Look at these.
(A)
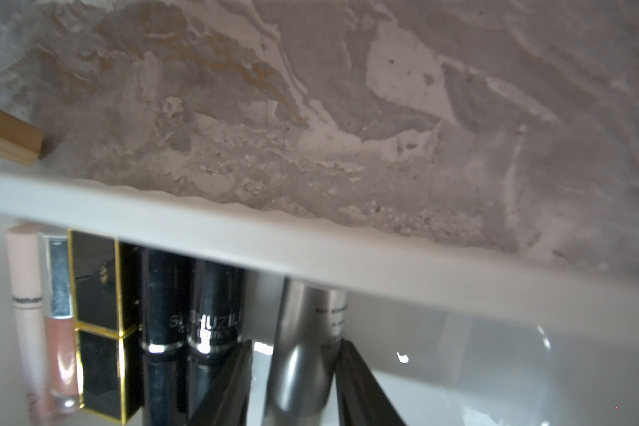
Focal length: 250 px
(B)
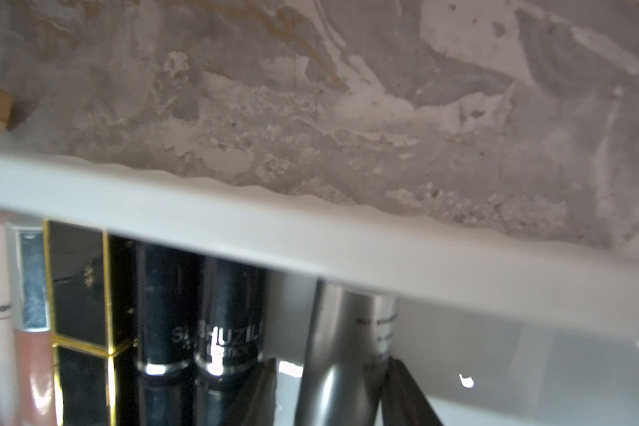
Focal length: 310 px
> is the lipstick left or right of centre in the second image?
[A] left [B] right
[A] left
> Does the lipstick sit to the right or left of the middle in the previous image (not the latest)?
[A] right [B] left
[B] left
